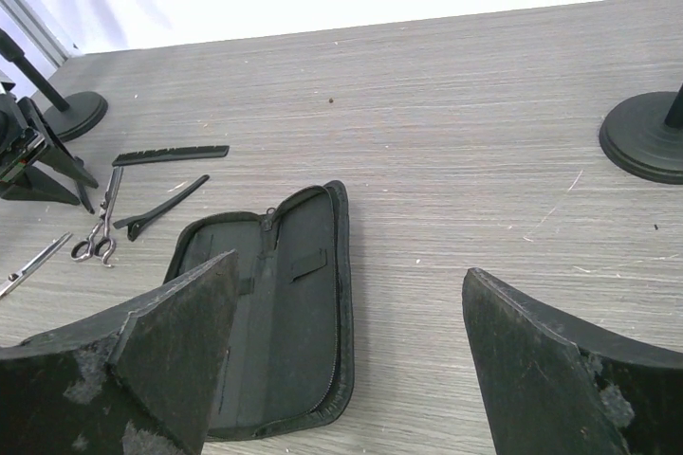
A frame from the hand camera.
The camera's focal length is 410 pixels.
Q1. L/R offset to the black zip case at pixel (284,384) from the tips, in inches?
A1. 1.9 in left

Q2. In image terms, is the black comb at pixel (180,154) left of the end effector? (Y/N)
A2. Y

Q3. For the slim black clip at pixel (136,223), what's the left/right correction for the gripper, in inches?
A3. 9.3 in left

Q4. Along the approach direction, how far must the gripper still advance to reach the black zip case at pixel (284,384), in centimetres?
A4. 2.4 cm

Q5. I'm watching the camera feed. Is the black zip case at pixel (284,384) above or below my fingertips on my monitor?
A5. below

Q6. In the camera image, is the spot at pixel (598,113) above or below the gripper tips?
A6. above

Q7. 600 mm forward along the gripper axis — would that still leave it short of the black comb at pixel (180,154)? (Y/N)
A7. N

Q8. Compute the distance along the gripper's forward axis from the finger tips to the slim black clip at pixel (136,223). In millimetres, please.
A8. 209 mm

